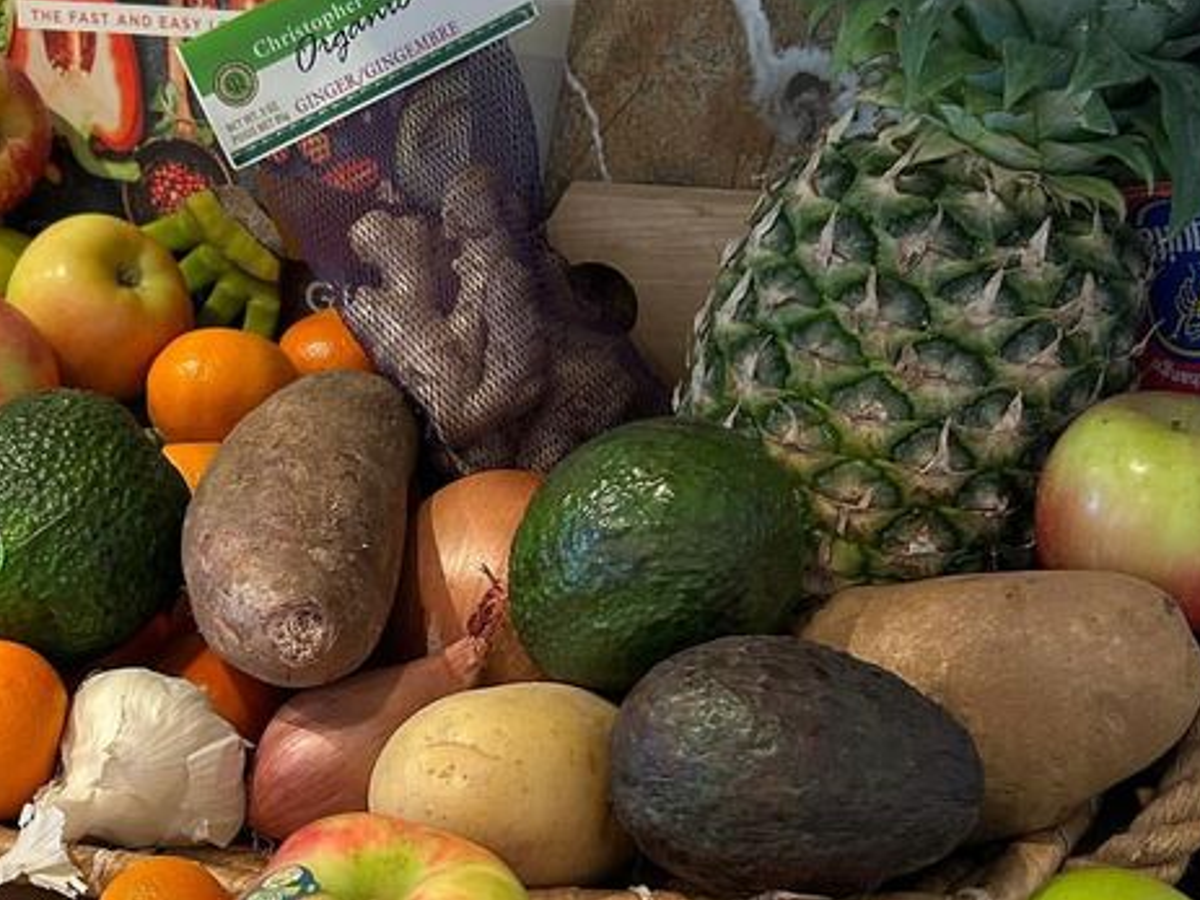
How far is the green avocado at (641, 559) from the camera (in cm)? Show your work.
Opposite edges: (509, 559), (813, 559)
Physical span ≈ 12.1 cm
Span in pixels = 813 − 509 = 304 px
Focal length ≈ 1820 px
Distance from the camera = focal length × physical span ÷ span in pixels = 1820 × 12.1 ÷ 304 = 72.4 cm
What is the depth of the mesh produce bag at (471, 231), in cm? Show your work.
Opposite edges: (368, 106), (545, 471)
Physical span ≈ 20.2 cm
Span in pixels = √((545 − 368)² + (471 − 106)²) = 406 px
Distance from the camera = focal length × physical span ÷ span in pixels = 1820 × 20.2 ÷ 406 = 90.6 cm
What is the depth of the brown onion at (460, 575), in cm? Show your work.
Opposite edges: (496, 469), (491, 681)
Physical span ≈ 9.7 cm
Span in pixels = √((496 − 491)² + (681 − 469)²) = 212 px
Distance from the camera = focal length × physical span ÷ span in pixels = 1820 × 9.7 ÷ 212 = 83.3 cm
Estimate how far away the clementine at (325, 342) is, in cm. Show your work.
Opposite edges: (277, 344), (363, 344)
Physical span ≈ 4.5 cm
Span in pixels = 363 − 277 = 86 px
Distance from the camera = focal length × physical span ÷ span in pixels = 1820 × 4.5 ÷ 86 = 95.2 cm
